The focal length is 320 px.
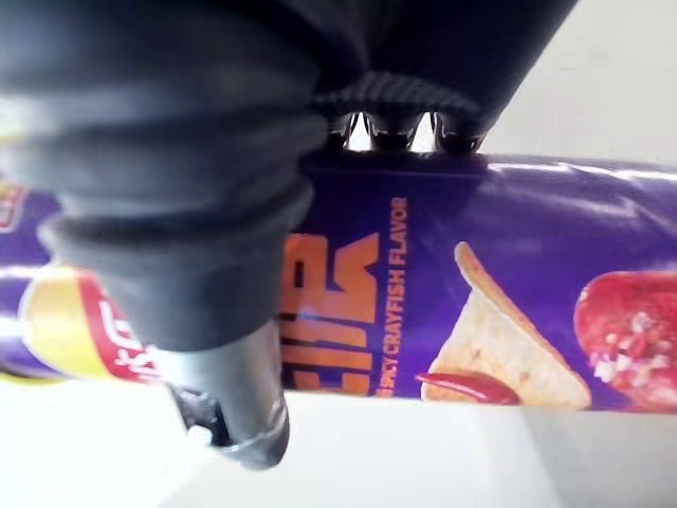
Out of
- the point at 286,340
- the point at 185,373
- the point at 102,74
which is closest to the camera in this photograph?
the point at 102,74

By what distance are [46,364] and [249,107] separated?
95 millimetres

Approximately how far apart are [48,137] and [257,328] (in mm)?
43

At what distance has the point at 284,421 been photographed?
8.0 cm

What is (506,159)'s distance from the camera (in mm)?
87

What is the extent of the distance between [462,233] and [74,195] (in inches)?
3.03

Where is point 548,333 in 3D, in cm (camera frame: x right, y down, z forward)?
(5.4, 1.7, 7.9)

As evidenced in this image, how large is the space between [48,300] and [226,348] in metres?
0.057

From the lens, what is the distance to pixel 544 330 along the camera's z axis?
7.9 cm

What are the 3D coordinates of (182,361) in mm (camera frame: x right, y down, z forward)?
(-28, 18, 61)

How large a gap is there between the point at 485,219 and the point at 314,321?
0.049 meters

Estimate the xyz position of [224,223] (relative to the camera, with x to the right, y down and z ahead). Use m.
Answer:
(-0.016, -0.007, 0.048)

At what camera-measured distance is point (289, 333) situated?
83 millimetres

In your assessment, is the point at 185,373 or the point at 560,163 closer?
the point at 185,373

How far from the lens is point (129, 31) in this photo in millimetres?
34

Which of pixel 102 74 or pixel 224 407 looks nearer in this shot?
pixel 102 74

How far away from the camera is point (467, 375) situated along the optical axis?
85 mm

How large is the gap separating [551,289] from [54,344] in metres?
0.128

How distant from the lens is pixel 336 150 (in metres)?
0.087

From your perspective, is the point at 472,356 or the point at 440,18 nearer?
the point at 440,18

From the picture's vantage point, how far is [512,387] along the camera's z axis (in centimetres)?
8.5

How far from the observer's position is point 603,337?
0.256 ft

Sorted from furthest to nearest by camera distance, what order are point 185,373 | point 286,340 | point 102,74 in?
point 286,340
point 185,373
point 102,74
